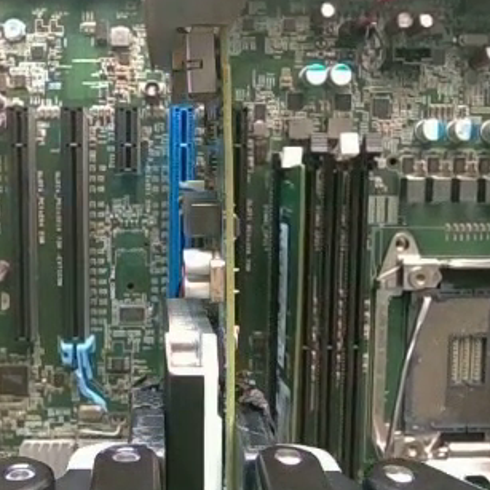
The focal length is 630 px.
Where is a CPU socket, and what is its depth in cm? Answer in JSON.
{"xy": [470, 366], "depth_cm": 25.3}
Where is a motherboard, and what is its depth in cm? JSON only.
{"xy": [86, 288], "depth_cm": 24.7}
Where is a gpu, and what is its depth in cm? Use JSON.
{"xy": [197, 414], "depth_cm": 12.5}
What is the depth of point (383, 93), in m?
0.24
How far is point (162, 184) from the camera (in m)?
0.25
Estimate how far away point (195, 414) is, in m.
0.12
